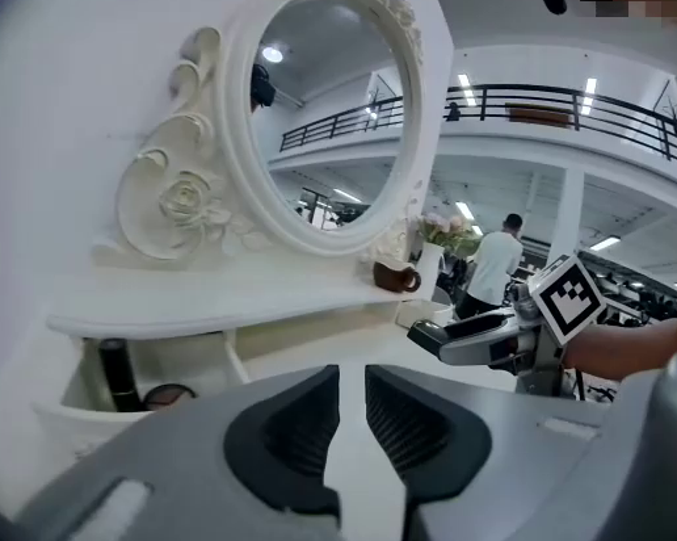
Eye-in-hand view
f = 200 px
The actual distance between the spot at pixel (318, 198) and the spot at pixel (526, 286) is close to 188.2 inches.
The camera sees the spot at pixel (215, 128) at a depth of 7.9 inches.
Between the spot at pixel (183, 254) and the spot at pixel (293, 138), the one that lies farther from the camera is the spot at pixel (293, 138).
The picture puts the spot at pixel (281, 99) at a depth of 161.5 inches.
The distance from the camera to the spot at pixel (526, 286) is 7.2 inches.
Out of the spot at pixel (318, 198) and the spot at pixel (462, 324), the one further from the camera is the spot at pixel (318, 198).
